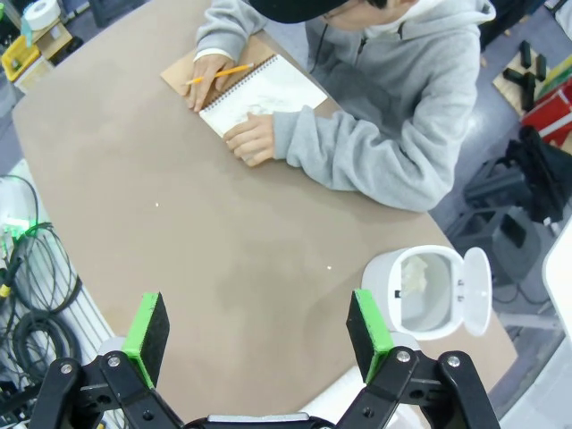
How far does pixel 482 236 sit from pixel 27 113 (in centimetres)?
154.6

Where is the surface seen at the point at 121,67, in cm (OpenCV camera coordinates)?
(-36.1, -33.9, 59.5)

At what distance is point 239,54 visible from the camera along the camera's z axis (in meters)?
0.578

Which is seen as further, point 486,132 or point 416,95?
point 486,132

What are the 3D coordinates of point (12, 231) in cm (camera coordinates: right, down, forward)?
(-68.8, 2.6, 61.0)

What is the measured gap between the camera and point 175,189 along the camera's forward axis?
559mm

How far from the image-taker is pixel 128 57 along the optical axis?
0.600 metres

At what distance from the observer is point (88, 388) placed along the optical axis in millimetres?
80

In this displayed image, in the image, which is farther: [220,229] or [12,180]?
[12,180]

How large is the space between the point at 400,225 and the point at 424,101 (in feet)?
0.743

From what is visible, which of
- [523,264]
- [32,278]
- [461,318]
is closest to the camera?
[461,318]

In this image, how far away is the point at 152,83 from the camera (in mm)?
592

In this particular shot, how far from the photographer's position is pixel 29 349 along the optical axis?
1.989ft

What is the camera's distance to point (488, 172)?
1.450 m

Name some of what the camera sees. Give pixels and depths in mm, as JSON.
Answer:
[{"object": "crumpled whitish wad", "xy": [414, 273], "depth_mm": 513}, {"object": "white bin", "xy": [384, 269], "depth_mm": 457}]

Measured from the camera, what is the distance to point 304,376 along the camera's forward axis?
0.519 m

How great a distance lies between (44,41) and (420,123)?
6.969ft

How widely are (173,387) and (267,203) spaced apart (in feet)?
1.221
